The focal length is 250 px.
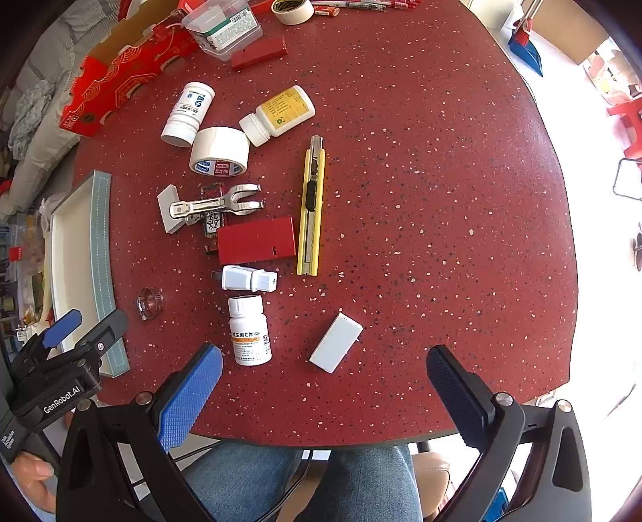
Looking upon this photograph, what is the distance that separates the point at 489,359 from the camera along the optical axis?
0.192 meters

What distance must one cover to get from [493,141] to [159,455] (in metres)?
0.313

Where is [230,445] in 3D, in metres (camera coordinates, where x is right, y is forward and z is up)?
(-0.133, 0.276, -0.245)

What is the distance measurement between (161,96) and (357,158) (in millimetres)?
301

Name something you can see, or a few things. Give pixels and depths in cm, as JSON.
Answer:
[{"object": "white block", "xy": [336, 341], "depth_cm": 20.2}, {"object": "red box", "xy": [257, 239], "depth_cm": 20.1}, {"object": "white pill bottle", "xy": [249, 331], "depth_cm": 19.1}, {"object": "metal hose clamp", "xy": [149, 302], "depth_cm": 24.1}, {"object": "metal clip", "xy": [216, 203], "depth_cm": 19.4}, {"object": "yellow utility knife", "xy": [311, 209], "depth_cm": 20.0}]

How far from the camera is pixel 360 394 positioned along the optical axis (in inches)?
8.35

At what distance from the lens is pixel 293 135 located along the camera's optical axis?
206mm

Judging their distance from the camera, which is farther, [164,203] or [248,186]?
[164,203]

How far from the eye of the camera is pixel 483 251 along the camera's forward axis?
18.9 centimetres

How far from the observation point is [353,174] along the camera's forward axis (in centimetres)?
20.1

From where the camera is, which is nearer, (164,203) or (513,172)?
(513,172)

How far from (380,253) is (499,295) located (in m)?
0.123

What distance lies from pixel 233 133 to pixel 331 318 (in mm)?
178

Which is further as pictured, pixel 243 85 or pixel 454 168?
pixel 243 85

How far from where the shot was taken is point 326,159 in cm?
20.4

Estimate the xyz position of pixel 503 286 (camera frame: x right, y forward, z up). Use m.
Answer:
(0.168, 0.187, -0.011)

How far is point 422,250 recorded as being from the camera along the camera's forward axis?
19.8cm

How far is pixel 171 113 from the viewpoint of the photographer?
0.183 meters
